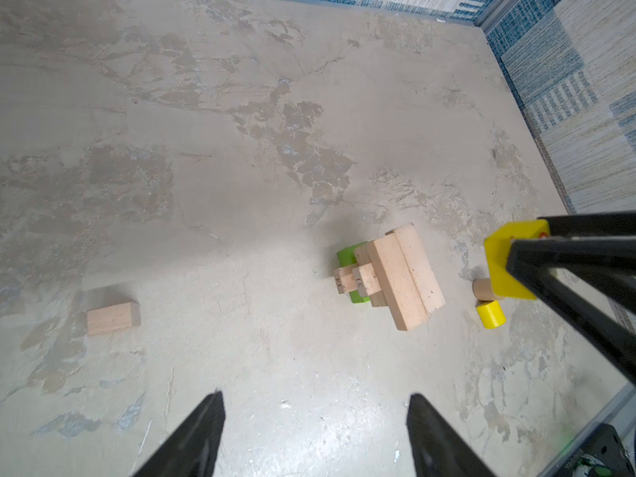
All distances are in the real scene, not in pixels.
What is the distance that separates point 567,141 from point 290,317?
25.95 inches

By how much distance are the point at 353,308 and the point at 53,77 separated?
0.395 metres

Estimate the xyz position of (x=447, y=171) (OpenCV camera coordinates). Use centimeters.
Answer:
(21.3, -10.3, 43.8)

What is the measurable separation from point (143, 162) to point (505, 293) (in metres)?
0.328

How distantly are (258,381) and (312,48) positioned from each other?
1.407 feet

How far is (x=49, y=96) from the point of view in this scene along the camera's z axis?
0.863ft

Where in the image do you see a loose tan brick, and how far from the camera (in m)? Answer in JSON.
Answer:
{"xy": [113, 318], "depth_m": 0.216}

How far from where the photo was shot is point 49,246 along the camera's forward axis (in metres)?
0.236

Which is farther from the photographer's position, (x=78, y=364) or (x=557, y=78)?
(x=557, y=78)

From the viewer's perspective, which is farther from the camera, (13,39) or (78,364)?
(13,39)

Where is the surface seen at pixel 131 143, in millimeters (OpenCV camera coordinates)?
(-198, -95, 280)

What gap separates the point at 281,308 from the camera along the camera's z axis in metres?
0.293

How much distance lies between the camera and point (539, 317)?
42.9 cm

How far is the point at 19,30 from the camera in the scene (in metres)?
0.267

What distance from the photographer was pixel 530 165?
0.526 meters

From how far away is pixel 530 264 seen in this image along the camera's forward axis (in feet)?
0.384

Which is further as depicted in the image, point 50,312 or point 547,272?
point 50,312

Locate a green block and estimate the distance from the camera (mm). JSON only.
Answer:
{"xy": [346, 256], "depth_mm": 315}

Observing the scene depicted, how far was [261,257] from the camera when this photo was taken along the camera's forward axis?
0.298m
